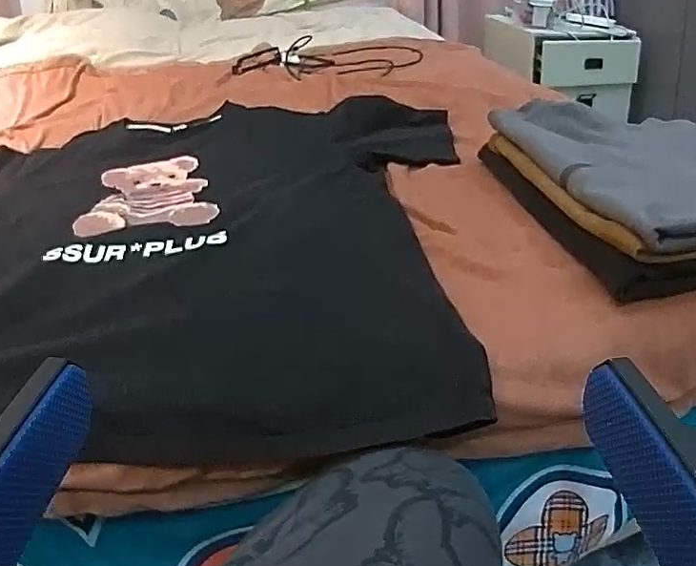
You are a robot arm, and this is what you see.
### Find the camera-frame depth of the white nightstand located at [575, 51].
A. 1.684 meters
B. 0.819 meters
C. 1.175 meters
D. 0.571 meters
A. 1.684 meters

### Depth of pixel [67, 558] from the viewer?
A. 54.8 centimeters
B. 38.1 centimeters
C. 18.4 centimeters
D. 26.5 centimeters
B. 38.1 centimeters

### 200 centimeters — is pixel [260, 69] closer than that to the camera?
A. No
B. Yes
B. Yes

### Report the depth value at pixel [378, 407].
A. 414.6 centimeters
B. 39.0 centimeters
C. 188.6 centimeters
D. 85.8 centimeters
B. 39.0 centimeters

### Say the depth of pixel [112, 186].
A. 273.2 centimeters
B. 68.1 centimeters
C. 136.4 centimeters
B. 68.1 centimeters

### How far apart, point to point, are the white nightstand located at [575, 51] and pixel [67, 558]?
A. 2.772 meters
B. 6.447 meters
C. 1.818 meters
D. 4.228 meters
C. 1.818 meters

